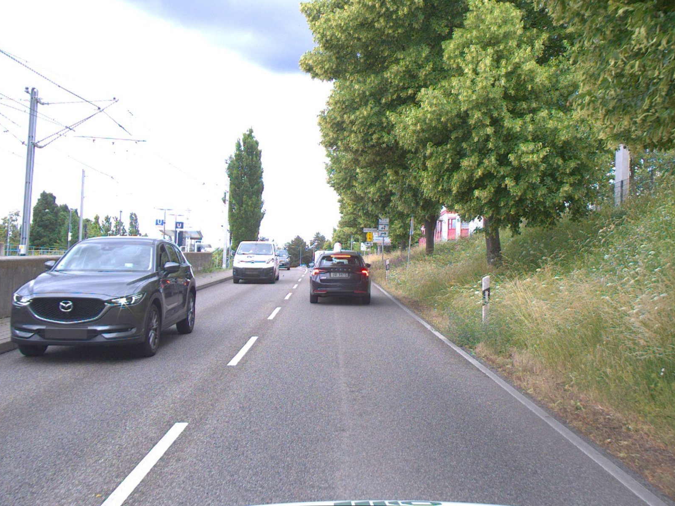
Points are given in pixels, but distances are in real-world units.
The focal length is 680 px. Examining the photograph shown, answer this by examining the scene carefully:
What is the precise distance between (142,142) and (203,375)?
21619mm

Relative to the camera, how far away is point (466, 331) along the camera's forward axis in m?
11.3

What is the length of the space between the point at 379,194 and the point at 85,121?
42.9 feet

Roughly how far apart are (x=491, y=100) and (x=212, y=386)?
9821 mm

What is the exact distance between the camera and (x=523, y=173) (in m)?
15.0

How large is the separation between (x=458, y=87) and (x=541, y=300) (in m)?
6.67

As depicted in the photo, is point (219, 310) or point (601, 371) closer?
point (601, 371)

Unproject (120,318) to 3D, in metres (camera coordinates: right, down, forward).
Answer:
(-3.07, 0.89, 9.72)

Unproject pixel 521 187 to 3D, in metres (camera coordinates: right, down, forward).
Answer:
(3.94, -1.34, 14.51)

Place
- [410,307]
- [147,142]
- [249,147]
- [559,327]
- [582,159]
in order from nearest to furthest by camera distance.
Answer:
[559,327]
[582,159]
[410,307]
[147,142]
[249,147]

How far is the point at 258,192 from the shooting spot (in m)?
63.6

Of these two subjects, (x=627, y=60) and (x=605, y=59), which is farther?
(x=605, y=59)

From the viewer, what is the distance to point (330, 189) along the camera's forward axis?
35550 mm

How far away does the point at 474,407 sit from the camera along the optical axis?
678cm

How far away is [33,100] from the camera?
2753cm

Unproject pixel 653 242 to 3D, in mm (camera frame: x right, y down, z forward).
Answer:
(5811, -178, 12388)

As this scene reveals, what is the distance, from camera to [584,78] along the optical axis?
25.9ft

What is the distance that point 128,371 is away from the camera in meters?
8.58

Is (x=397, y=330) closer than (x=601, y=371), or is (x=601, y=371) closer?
(x=601, y=371)

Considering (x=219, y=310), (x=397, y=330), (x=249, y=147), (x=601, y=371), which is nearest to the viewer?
(x=601, y=371)

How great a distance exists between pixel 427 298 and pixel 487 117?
757 cm

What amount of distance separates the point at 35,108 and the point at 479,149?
64.9 ft

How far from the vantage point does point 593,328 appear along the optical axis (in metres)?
8.42
